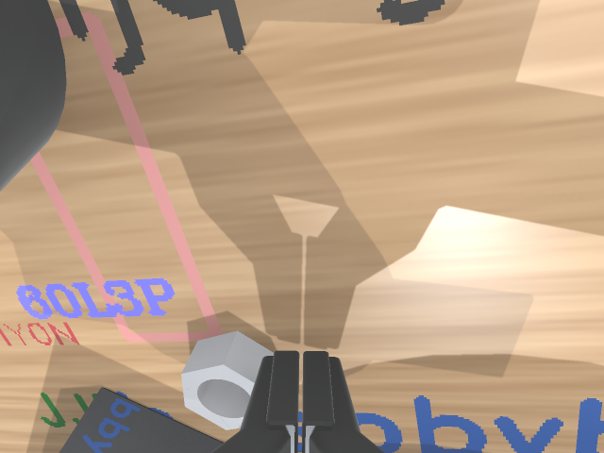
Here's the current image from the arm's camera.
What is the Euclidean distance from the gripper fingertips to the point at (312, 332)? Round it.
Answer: 1 cm
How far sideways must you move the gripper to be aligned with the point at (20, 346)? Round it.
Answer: 7 cm left
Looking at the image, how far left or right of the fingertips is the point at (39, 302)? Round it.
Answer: 6 cm left
